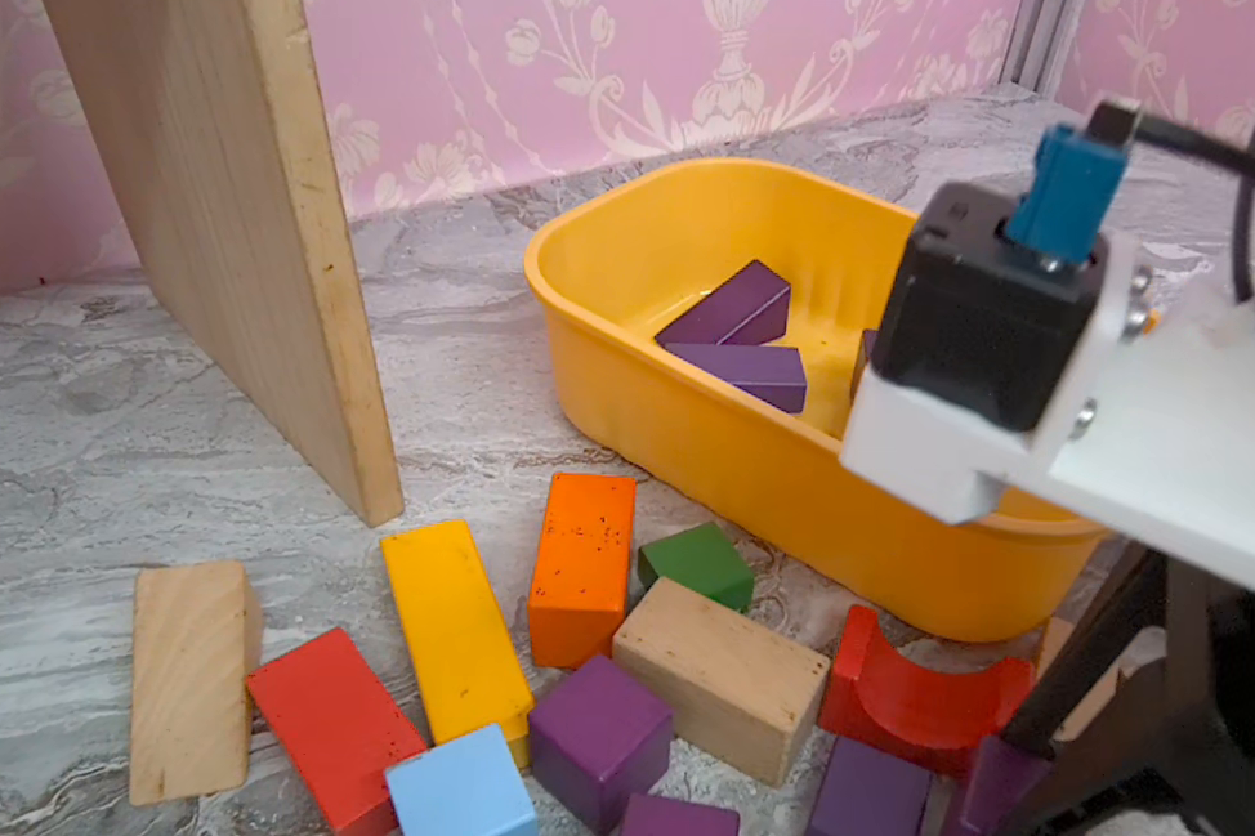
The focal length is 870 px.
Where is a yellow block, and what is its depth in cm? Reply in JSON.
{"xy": [460, 642], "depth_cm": 26.9}
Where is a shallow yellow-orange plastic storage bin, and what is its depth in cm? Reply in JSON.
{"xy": [641, 249], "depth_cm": 39.8}
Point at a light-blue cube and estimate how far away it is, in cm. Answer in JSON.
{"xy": [468, 823], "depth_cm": 21.3}
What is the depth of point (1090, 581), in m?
0.328
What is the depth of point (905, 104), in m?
0.730
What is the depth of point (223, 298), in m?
0.324
